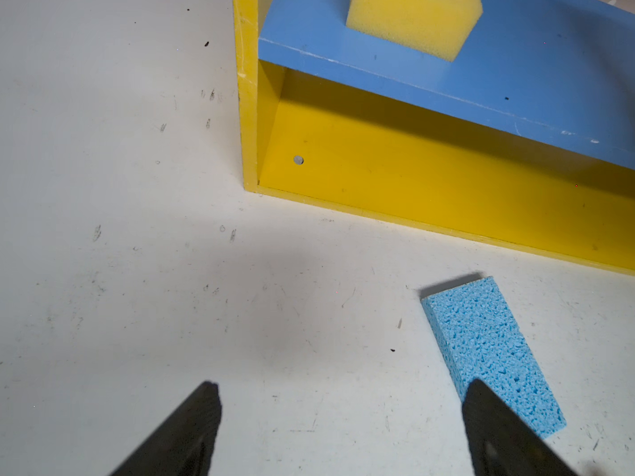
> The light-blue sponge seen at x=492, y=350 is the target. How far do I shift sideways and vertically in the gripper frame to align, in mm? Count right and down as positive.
+127, +115
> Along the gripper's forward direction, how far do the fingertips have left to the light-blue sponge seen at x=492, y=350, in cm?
11.6
